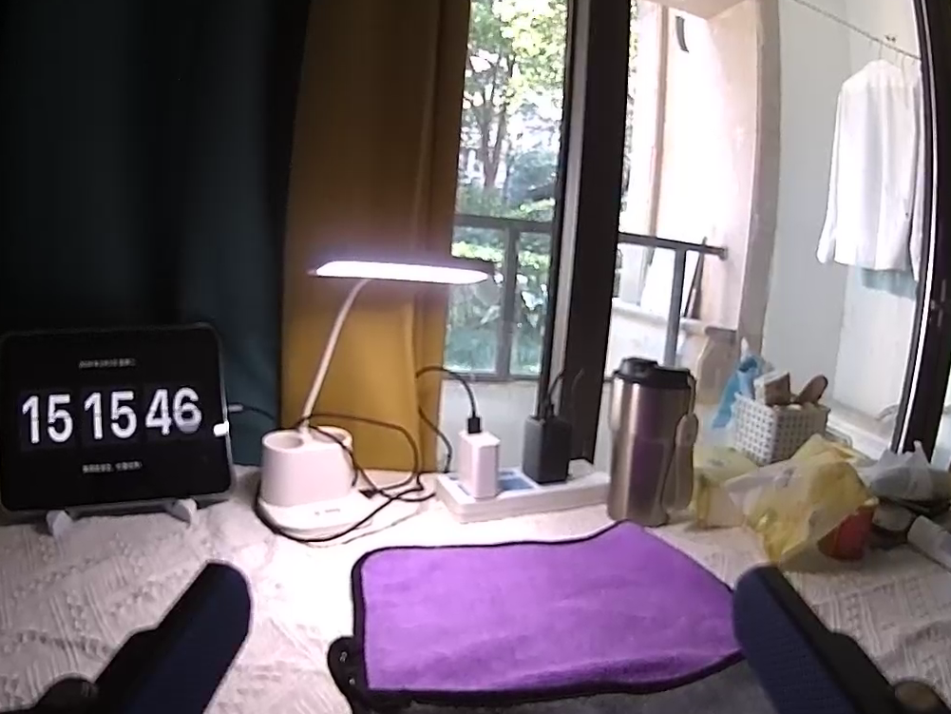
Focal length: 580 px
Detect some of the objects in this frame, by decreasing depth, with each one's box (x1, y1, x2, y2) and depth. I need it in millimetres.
- white shirt: [818, 60, 924, 270], 1575 mm
- white basket: [732, 396, 828, 465], 630 mm
- black power adapter: [522, 373, 572, 485], 598 mm
- white power strip: [433, 462, 609, 522], 584 mm
- white charger: [455, 430, 500, 500], 553 mm
- white desk lamp: [258, 257, 491, 535], 538 mm
- yellow plastic bag: [723, 436, 870, 564], 477 mm

